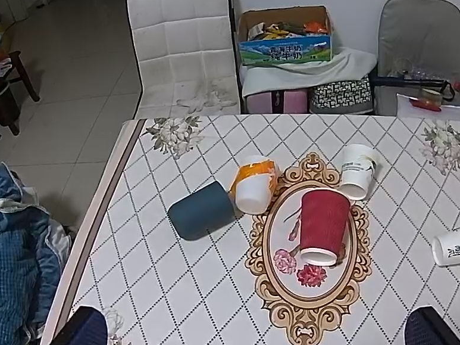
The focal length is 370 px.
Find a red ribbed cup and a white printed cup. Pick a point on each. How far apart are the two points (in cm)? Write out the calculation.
Red ribbed cup: at (321, 226), depth ≈ 59.3 cm
White printed cup: at (357, 169), depth ≈ 67.1 cm
Gap across the image ≈ 13.3 cm
Depth gap = 67.1 - 59.3 = 7.8 cm
Straight-line distance = sqrt(gap across the image^2 + depth gap^2) = sqrt(13.3^2 + 7.8^2) = 15.4 cm
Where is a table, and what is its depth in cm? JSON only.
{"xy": [203, 332], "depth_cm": 56.4}
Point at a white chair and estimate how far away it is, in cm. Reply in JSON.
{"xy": [182, 46], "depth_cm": 135.0}
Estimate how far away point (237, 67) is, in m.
1.433
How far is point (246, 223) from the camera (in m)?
0.686
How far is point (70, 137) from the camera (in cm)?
202.2
